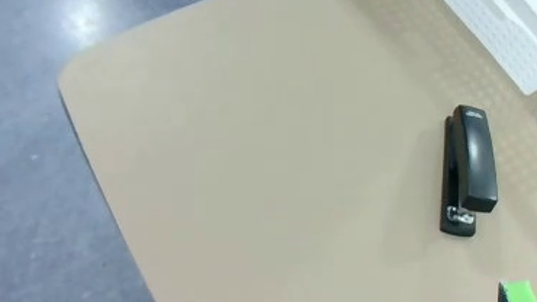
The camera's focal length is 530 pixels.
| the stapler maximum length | 119 millimetres |
